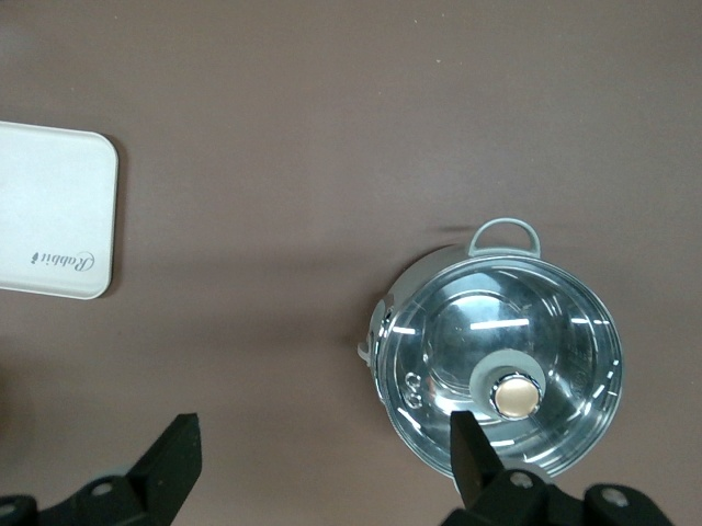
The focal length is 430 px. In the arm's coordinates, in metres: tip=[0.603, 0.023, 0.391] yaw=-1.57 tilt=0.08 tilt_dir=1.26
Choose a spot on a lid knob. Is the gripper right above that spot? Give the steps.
Lid knob: at (516, 397)
Where the gripper would land: (365, 283)
Gap right in the picture ~ 0.137 m
Gap up in the picture ~ -0.077 m
Picture right, in the arm's axes = (cos(yaw), sin(yaw)) = (cos(-1.57), sin(-1.57)) = (0.001, -1.000)
Picture up, in the arm's axes = (-sin(yaw), cos(yaw)) = (1.000, 0.001)
Move = gap right * picture right + gap up * picture up = 0.137 * (0.001, -1.000) + (-0.077) * (1.000, 0.001) = (-0.077, -0.137) m
Target = tip + move = (0.603, 0.023) + (-0.077, -0.137) = (0.526, -0.114) m
Distance to move = sqrt((-0.077)**2 + (-0.137)**2) = 0.157 m
Lined up (within 0.02 m)? 0.157 >= 0.02, so no
